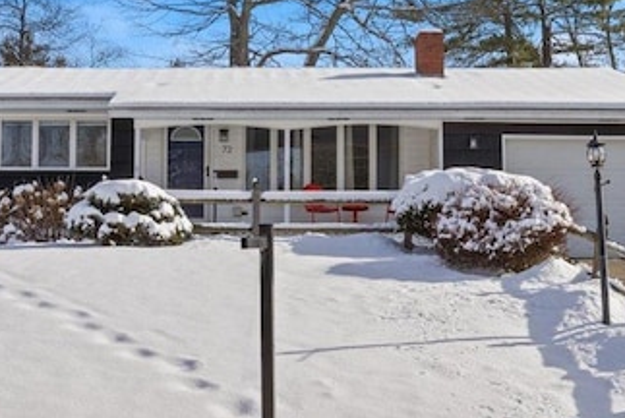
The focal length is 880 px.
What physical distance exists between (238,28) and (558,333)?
843 inches

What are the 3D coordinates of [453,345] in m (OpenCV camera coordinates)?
(1.32, 1.29, 8.45)

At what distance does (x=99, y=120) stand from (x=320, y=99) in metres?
4.28

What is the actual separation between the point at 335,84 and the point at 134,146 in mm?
4424

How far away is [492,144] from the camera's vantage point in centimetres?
1666

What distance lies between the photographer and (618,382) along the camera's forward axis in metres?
7.76

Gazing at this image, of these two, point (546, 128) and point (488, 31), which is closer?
point (546, 128)

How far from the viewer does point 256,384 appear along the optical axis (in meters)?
7.19

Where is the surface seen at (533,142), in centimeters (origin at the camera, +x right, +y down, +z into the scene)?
(402, -121, 1680)

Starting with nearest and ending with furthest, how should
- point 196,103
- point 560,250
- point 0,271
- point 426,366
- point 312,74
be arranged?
point 426,366 → point 0,271 → point 560,250 → point 196,103 → point 312,74

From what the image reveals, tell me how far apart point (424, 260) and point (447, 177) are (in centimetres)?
114

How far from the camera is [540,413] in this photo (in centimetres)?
707

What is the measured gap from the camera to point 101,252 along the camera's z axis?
11.4m

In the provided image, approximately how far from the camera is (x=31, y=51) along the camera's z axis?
3301 centimetres

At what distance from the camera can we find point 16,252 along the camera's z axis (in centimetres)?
1129

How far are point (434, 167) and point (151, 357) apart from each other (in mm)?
10265

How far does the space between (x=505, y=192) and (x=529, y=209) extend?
388 mm

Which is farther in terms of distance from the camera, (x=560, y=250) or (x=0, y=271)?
(x=560, y=250)

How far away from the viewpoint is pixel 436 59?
1977 cm

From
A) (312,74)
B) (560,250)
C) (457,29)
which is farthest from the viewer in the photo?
(457,29)

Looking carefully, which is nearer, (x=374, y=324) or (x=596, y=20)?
(x=374, y=324)

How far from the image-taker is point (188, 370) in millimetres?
7336

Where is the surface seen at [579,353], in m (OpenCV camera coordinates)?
(2.46, 1.35, 8.43)
